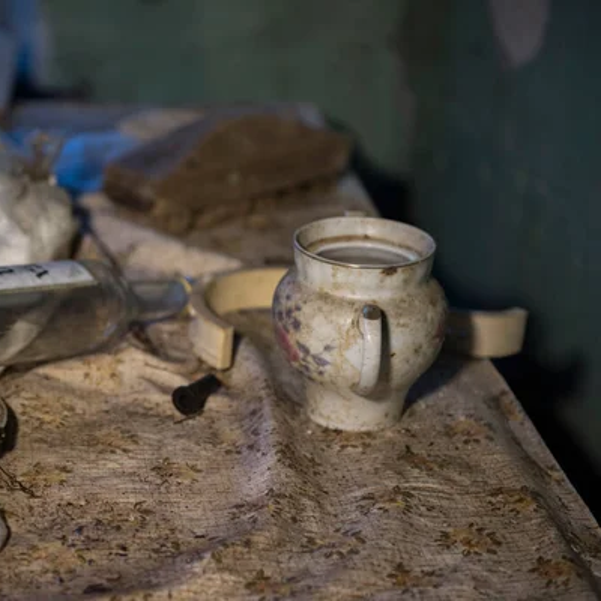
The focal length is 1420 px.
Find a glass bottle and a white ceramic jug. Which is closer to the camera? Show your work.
Glass bottle: pixel (14, 316), depth: about 94.6 cm
White ceramic jug: pixel (359, 317), depth: about 82.5 cm
Comparison: 82.5 < 94.6
Answer: white ceramic jug
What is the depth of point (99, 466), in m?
0.86
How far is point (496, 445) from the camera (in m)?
0.87
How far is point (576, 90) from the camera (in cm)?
119.5
